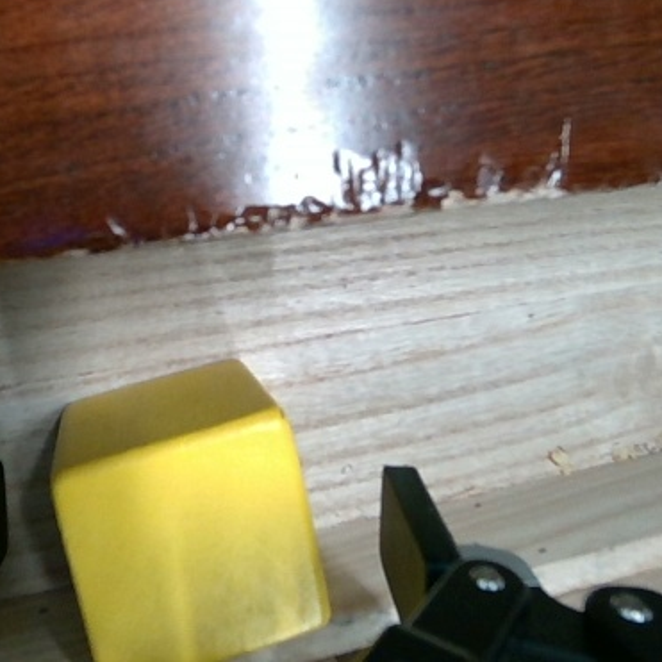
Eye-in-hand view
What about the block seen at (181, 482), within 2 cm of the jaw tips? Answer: No.
